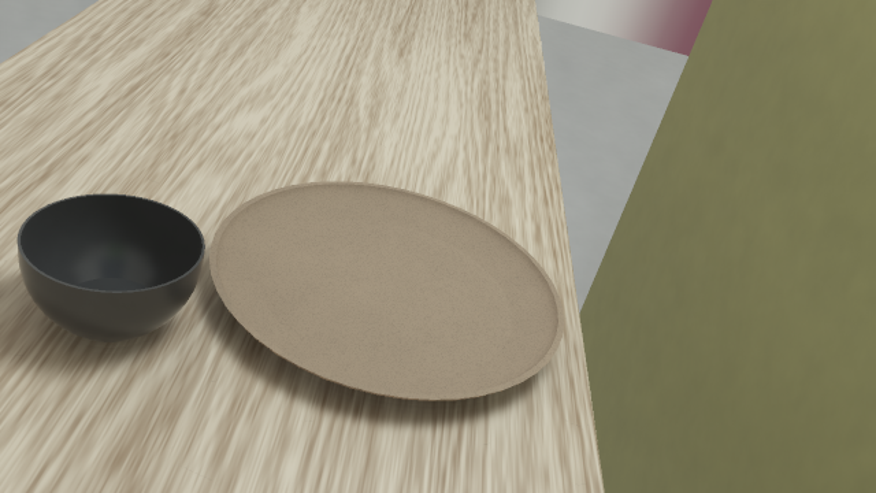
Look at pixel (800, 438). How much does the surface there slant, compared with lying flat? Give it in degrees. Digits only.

90

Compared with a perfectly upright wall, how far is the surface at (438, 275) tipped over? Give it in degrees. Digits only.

90

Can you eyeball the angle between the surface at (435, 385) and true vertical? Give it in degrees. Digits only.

69

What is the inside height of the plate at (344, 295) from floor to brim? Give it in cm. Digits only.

1.5

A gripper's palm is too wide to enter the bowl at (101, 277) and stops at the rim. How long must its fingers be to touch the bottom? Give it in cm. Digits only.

5.1

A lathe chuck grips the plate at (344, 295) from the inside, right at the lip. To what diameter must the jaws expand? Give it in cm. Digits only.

24.7

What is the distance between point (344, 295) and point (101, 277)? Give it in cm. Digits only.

15.9

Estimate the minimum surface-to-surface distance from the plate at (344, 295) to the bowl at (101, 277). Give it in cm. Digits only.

1.5

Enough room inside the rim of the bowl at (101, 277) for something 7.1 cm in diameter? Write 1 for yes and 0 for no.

1

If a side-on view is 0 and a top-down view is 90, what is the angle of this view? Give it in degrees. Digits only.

31

